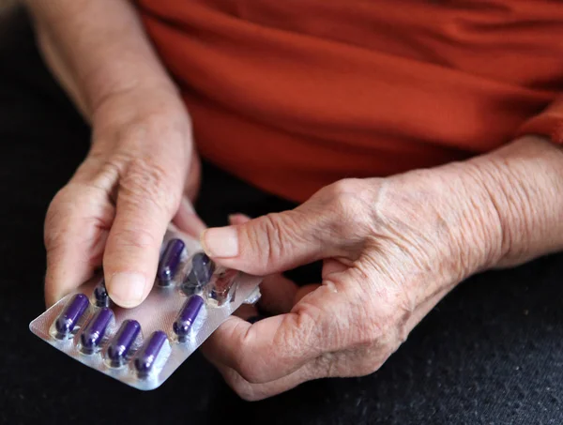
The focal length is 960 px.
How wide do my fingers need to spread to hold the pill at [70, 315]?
About 0.3 inches
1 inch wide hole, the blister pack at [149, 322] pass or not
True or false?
False
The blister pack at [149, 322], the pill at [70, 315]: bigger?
The blister pack
